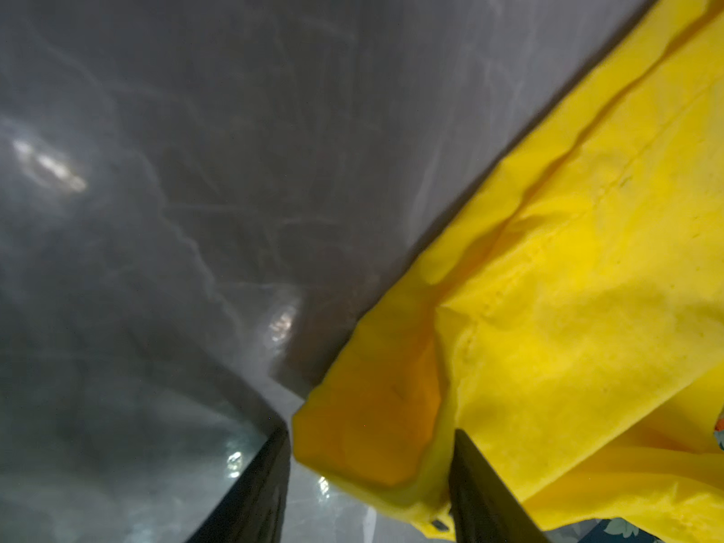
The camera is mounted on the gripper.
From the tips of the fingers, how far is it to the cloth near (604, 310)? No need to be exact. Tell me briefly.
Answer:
4 inches away.
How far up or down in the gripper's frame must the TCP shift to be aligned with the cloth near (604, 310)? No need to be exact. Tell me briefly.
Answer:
Shift 1 inch up.
